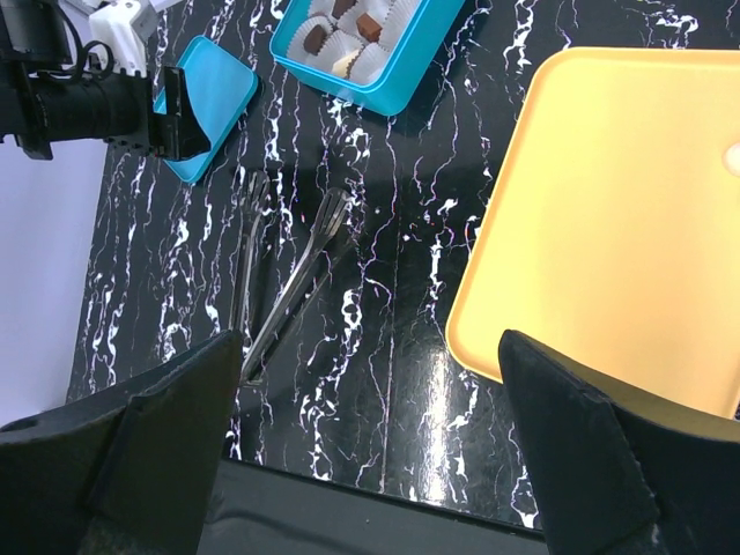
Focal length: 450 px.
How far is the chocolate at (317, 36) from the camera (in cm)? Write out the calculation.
Actual span ≈ 3.3 cm
Edge pixels: (307, 51), (323, 28)
Span in pixels = √((323 - 307)² + (51 - 28)²) = 28 px
Depth = focal length · actual span / span in pixels = 450 · 3.3 / 28 = 53.0 cm
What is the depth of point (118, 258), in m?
0.723
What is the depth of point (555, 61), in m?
0.417
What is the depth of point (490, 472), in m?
0.396
